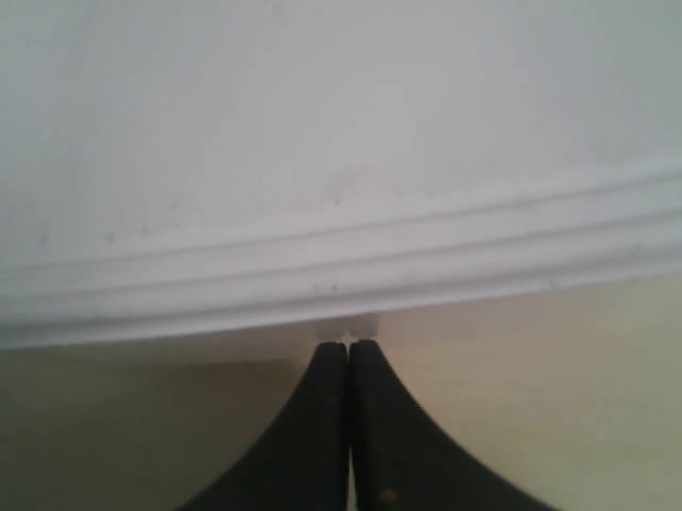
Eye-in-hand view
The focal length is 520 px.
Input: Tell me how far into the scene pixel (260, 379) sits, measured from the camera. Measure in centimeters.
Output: Approx. 14.7 cm
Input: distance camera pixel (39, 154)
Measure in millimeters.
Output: Approx. 163 mm
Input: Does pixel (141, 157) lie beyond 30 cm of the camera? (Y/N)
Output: N
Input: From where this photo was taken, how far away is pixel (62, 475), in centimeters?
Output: Approx. 14.8 cm
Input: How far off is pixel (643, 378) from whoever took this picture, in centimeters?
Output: Approx. 12.9 cm
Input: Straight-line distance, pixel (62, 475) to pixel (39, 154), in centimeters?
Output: Approx. 9.4 cm
